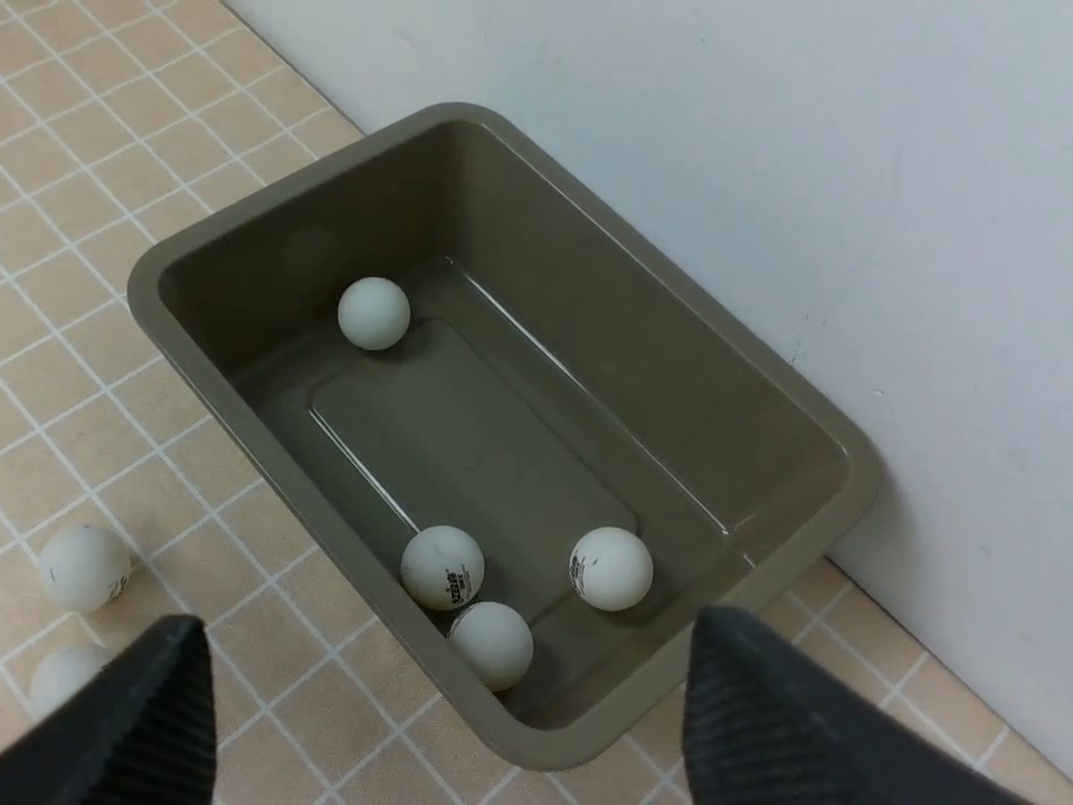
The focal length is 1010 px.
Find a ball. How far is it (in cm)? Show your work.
Location: (608, 566)
Endpoints: (581, 538), (641, 598)
Apparent size = sqrt((641 - 581)**2 + (598 - 538)**2) = 85 px
Actual size ~ 3.9 cm
Depth = focal length * actual size / apparent size = 1010 * 3.9 / 85 = 46.3 cm
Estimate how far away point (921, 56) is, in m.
0.35
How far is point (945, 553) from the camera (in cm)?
47.1
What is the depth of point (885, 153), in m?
0.39
